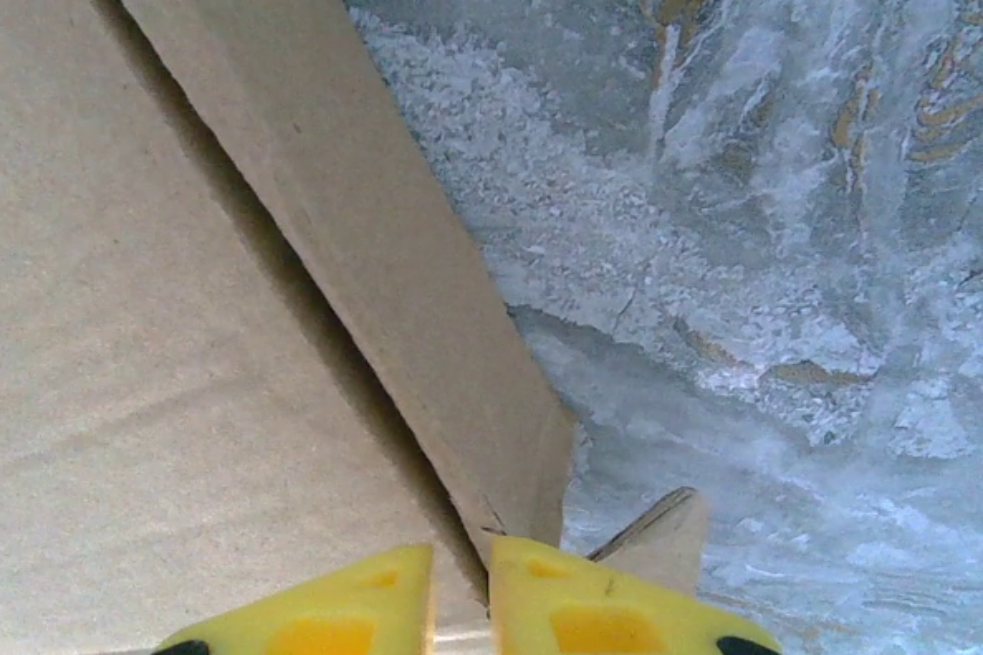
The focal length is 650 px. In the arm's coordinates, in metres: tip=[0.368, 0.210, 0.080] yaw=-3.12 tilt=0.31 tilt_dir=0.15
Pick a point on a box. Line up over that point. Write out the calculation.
Box: pixel (209, 239)
Going straight down, the gripper lands at: (496, 483)
Gap right in the image ~ -0.039 m
Gap up in the image ~ 0.044 m
Image right, in the arm's axes = (cos(yaw), sin(yaw)) = (cos(-3.12), sin(-3.12)) = (-1.000, -0.022)
Image up, in the arm's axes = (-sin(yaw), cos(yaw)) = (0.022, -1.000)
Move = gap right * image right + gap up * image up = -0.039 * (-1.000, -0.022) + 0.044 * (0.022, -1.000) = (0.040, -0.043) m
Target = tip + move = (0.368, 0.210) + (0.040, -0.043) = (0.408, 0.167) m
Distance to move = sqrt(0.040**2 + (-0.043)**2) = 0.059 m
Lined up already (within 0.02 m)? 0.059 >= 0.02, so no
